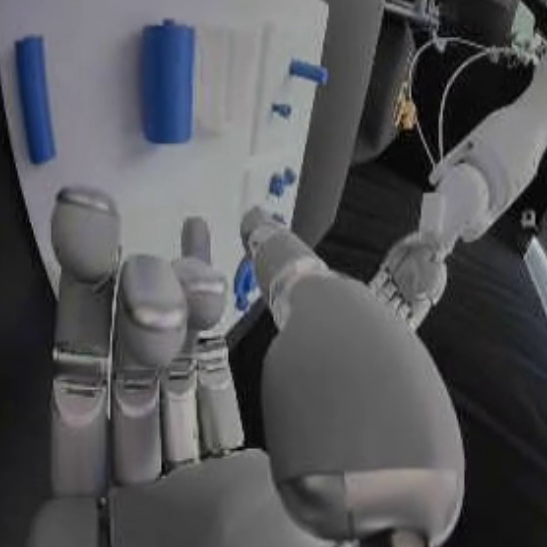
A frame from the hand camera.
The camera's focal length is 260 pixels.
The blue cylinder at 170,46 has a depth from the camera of 0.121 meters.
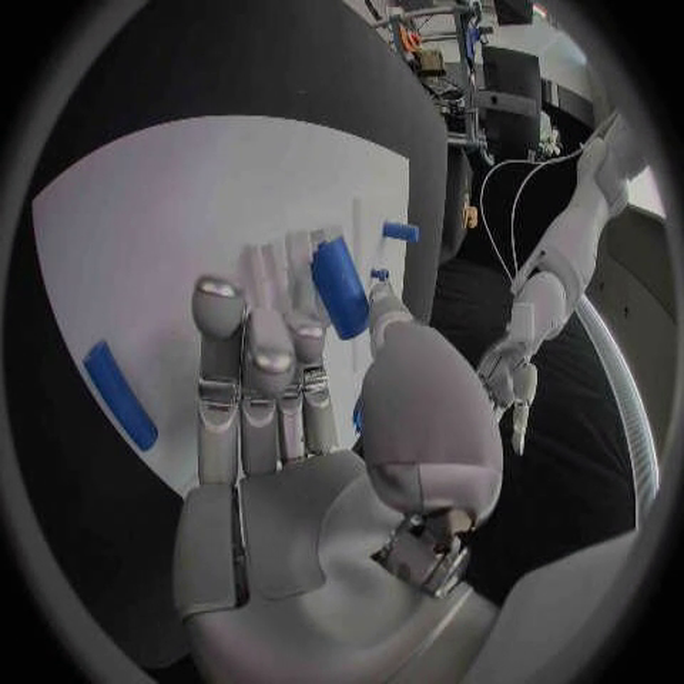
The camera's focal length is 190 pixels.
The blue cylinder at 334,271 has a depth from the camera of 0.130 meters.
